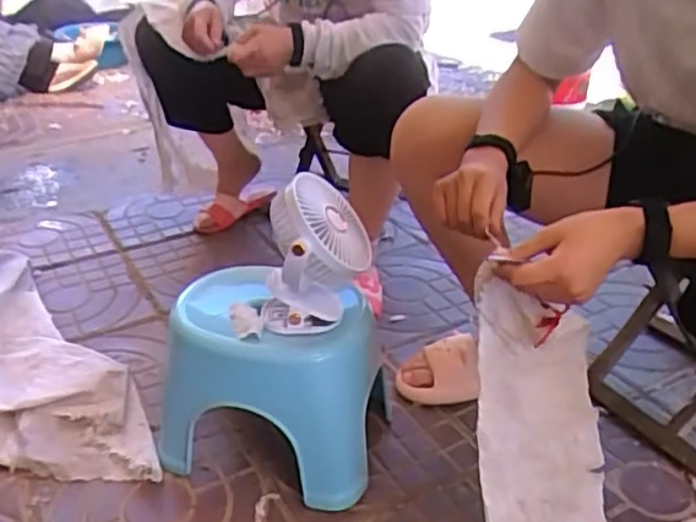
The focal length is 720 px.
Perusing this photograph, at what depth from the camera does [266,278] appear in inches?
40.88

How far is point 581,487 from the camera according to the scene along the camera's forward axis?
2.615 feet

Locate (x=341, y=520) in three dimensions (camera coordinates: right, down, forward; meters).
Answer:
(-0.010, 0.355, 0.993)

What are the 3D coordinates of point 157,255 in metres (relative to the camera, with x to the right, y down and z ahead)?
(-0.446, -0.013, 1.676)

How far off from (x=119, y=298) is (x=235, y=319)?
0.656m

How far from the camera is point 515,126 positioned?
1054 mm

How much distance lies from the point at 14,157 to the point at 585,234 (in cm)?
200.3

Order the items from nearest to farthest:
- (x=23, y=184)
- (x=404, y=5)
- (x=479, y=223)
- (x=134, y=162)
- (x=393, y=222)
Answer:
1. (x=479, y=223)
2. (x=404, y=5)
3. (x=393, y=222)
4. (x=23, y=184)
5. (x=134, y=162)

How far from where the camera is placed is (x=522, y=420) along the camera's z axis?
31.65 inches

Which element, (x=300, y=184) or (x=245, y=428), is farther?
(x=245, y=428)

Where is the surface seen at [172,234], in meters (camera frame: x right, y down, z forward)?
(-0.429, -0.064, 1.747)

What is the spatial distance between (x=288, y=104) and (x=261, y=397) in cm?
80.6

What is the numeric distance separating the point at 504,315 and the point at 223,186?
126.6 cm

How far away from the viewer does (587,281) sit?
0.712 metres

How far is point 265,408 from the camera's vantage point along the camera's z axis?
0.956m

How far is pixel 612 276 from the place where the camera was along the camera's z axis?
1.533 meters

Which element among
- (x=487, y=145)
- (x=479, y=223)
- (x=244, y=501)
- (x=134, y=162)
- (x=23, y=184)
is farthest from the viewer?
(x=134, y=162)

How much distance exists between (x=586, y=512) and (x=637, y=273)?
0.847 metres

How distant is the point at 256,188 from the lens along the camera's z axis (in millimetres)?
2024

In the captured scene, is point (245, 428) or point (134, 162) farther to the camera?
point (134, 162)

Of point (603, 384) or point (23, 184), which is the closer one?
point (603, 384)

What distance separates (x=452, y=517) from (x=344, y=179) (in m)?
1.129

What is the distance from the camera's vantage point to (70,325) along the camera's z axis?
142.0 centimetres
